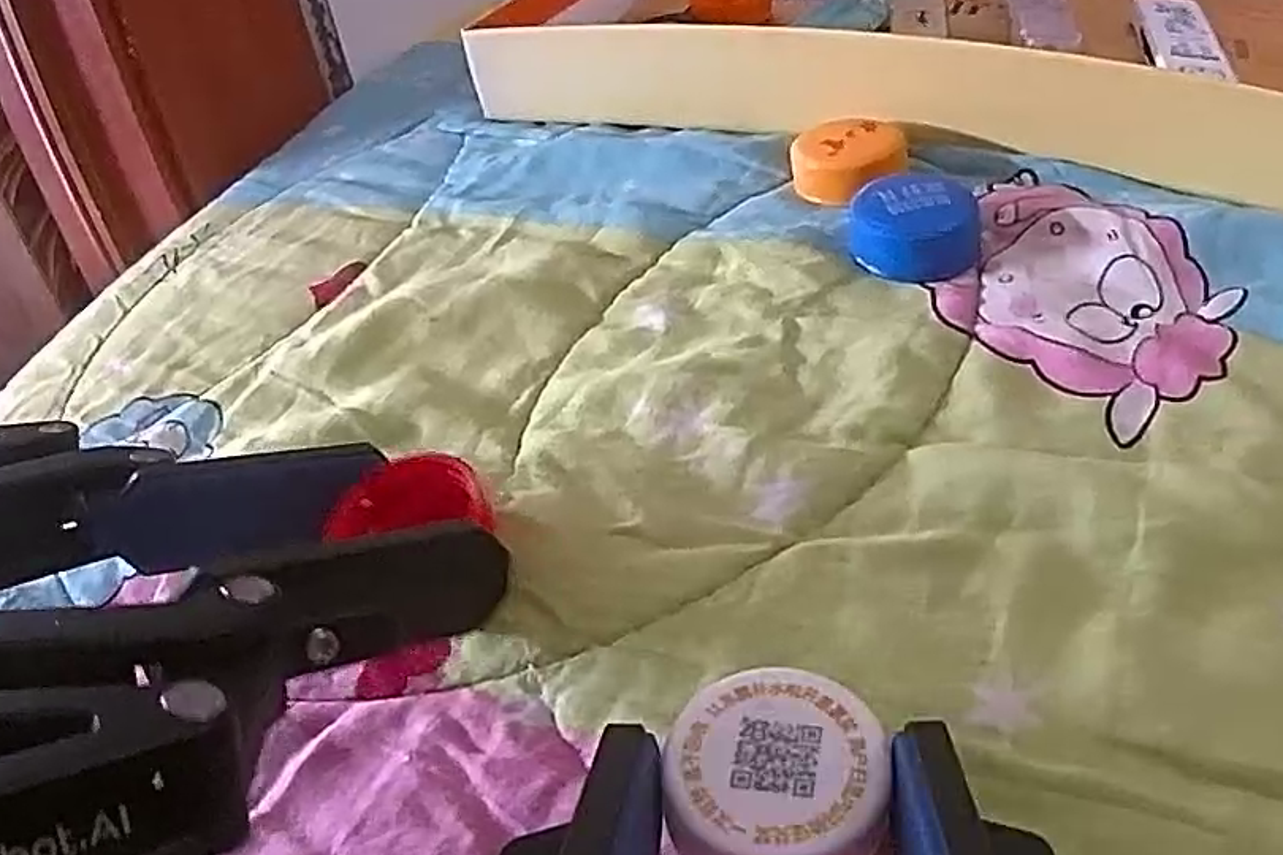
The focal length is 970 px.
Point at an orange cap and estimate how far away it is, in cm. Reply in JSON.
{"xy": [838, 162], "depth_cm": 23.1}
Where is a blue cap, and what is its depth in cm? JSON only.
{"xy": [917, 233], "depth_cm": 20.6}
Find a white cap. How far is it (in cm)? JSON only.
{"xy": [776, 762], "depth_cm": 11.8}
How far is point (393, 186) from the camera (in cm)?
27.6
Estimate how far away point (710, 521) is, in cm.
16.8
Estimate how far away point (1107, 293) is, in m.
0.20
